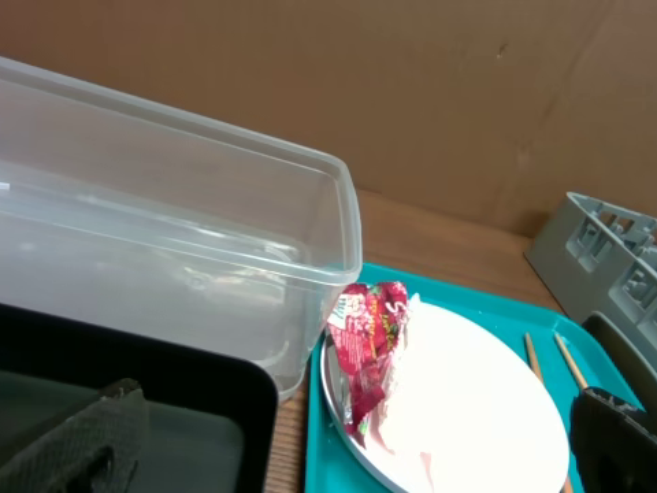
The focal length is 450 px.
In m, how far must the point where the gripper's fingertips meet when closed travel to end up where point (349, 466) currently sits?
0.196

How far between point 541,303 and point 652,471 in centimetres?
48.8

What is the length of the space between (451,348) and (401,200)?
30.1 centimetres

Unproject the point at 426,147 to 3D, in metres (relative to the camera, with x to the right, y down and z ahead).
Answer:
(0.132, -0.134, 0.591)

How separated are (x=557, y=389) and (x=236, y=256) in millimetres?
314

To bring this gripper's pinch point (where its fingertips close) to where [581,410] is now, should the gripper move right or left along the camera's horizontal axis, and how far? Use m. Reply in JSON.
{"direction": "right", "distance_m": 0.047}

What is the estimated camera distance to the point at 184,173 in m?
0.391

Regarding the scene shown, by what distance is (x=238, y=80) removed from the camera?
0.552 m

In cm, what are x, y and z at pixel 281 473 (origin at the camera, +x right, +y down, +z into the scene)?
(-2.6, 12.7, 25.0)

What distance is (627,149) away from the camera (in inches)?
23.39

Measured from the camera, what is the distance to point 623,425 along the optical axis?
2.90 inches

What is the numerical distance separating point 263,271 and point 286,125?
1.256ft

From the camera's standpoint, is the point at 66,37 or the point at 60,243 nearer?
the point at 60,243

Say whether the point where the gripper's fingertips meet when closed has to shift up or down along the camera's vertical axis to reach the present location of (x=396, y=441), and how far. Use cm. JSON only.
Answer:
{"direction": "down", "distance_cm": 9.2}

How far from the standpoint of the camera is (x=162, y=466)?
0.769 feet

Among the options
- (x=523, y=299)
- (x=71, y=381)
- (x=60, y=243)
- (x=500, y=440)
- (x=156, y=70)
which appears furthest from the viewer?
(x=156, y=70)

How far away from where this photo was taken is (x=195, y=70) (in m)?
0.549

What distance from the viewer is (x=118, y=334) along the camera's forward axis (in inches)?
9.68

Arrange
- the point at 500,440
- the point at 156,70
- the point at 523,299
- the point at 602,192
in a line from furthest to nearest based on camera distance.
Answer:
the point at 602,192 > the point at 156,70 > the point at 523,299 > the point at 500,440

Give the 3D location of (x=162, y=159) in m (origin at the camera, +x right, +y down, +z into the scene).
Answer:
(-0.139, -0.073, 0.384)

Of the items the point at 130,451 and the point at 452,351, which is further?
the point at 452,351

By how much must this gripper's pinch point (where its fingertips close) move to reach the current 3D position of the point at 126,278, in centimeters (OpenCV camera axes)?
(-11.0, -1.7, 14.2)

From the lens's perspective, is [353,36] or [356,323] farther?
[353,36]

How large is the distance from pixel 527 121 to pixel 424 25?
0.188 meters

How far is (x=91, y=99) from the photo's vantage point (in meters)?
0.359

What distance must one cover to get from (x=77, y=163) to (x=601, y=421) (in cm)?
41.5

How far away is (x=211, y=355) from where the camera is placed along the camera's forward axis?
0.249 m
